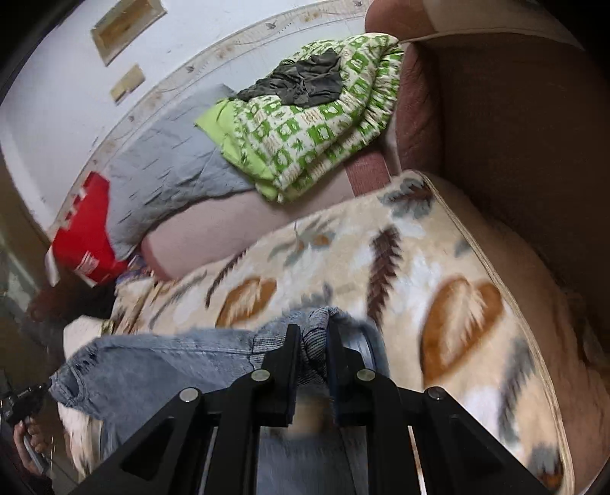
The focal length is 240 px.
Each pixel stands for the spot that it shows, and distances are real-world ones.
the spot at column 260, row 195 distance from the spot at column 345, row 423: 0.537 metres
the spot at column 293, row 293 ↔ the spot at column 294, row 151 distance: 0.263 metres
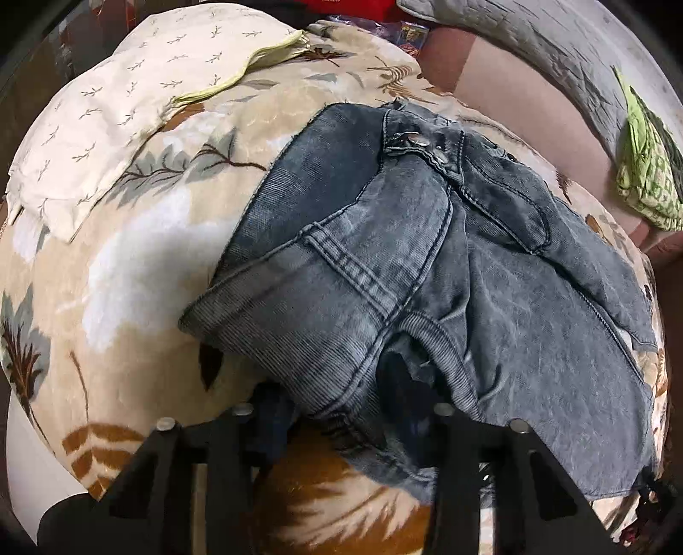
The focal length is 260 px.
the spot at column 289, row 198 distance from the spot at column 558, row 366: 0.225 metres
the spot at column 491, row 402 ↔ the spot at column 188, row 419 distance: 0.160 metres
